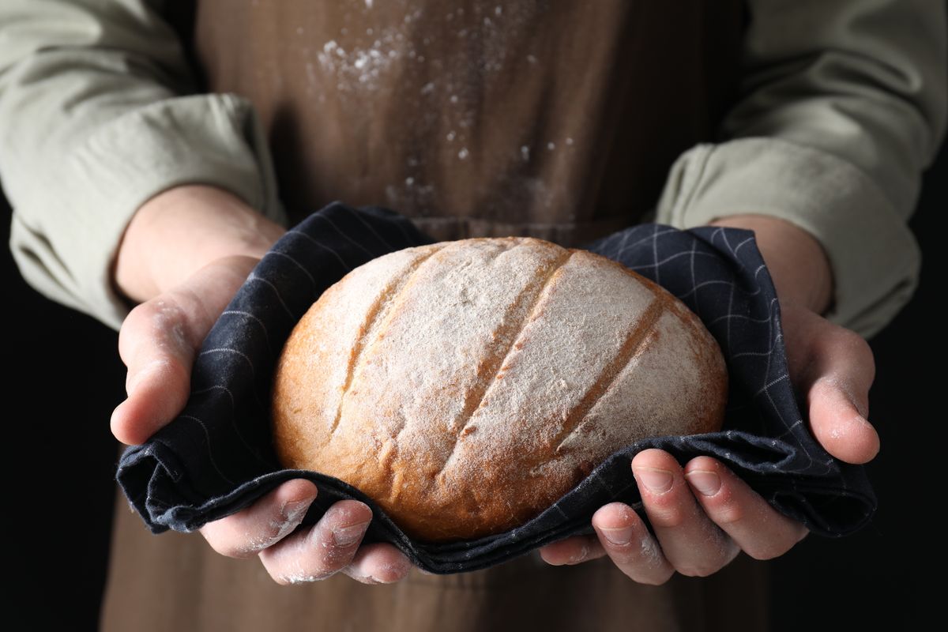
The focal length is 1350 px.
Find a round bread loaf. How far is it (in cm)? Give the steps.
Position in the image: (488, 381)
Edge pixels: (272, 404), (720, 351)
Apparent size = sqrt((720 - 272)**2 + (404 - 351)**2) = 451 px
Real size ~ 19.4 cm
Distance from the camera = focal length * real size / apparent size = 1350 * 19.4 / 451 = 58.1 cm
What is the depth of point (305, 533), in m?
0.562
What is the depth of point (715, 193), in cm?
76.1
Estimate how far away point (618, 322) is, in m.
0.592
